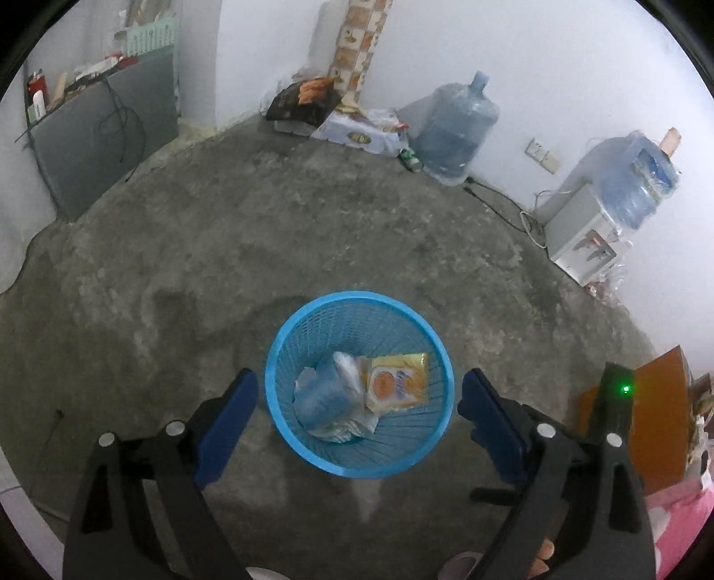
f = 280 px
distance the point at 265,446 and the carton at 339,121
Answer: around 41.1 inches
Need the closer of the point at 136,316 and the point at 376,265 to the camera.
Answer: the point at 136,316
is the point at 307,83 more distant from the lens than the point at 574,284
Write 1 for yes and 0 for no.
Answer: 0
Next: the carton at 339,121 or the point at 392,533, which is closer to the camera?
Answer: the point at 392,533
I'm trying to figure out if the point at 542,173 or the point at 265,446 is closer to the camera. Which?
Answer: the point at 265,446
